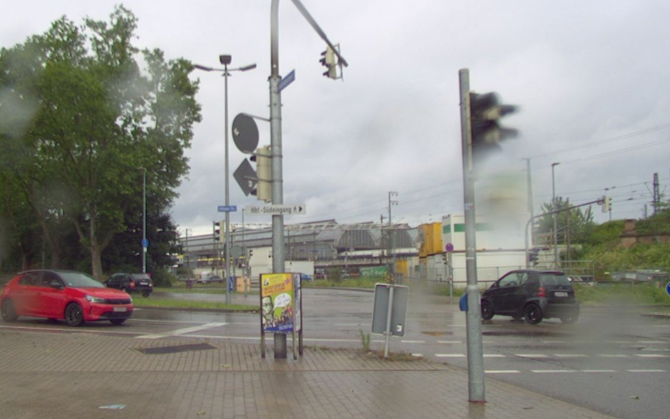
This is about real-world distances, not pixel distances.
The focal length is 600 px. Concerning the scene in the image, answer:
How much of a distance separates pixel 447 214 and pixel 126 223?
25682 millimetres

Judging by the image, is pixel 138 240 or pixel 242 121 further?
pixel 138 240

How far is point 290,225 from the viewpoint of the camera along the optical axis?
162ft

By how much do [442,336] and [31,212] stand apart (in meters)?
59.7

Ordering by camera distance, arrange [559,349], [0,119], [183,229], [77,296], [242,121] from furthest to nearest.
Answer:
[183,229] > [0,119] > [77,296] > [559,349] > [242,121]

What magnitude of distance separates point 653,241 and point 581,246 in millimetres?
11439

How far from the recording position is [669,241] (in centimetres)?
5194

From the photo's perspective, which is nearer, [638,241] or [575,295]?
[575,295]

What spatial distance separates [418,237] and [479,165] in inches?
1963

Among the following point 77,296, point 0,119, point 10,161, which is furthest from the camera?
point 10,161

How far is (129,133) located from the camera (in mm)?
47648

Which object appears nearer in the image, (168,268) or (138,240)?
(138,240)

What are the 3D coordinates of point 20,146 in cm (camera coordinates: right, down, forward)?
(-2691, -533, 4866)

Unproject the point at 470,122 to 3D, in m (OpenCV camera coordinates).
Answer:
(1.42, -0.89, 6.62)

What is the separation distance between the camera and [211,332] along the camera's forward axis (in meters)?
11.9

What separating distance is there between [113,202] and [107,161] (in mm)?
6946

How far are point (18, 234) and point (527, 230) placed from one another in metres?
50.2

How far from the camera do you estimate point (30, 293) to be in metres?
14.9

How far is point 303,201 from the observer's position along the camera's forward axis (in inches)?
354

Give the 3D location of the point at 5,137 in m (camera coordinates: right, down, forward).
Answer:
(-24.58, -5.31, 42.47)

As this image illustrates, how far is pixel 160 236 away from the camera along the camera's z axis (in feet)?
162

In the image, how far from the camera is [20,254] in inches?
2773

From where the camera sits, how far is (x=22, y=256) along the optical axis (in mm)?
62144
